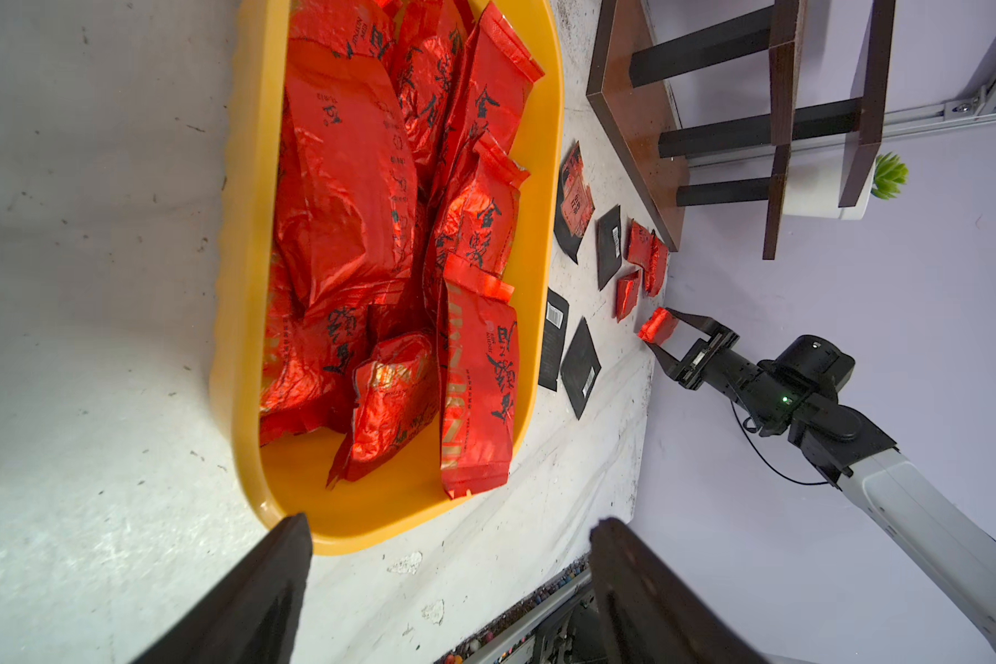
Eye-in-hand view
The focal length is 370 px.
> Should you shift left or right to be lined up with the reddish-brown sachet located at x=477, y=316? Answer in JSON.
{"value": "right"}
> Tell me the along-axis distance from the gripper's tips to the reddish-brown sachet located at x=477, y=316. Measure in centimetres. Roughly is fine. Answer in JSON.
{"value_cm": 11}
